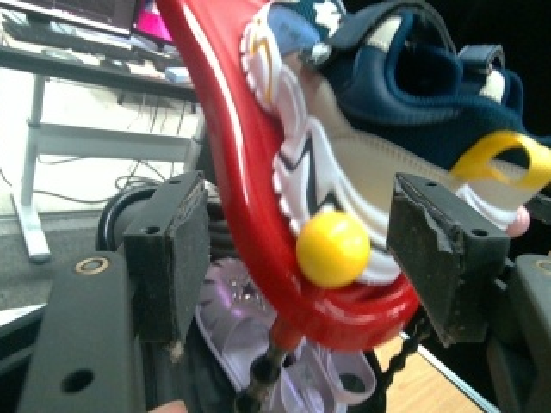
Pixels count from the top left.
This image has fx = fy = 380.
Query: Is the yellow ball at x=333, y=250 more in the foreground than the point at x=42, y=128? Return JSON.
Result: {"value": true}
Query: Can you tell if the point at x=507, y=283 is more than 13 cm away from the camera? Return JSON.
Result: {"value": false}
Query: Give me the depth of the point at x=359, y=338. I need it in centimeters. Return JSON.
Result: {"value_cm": 17.3}
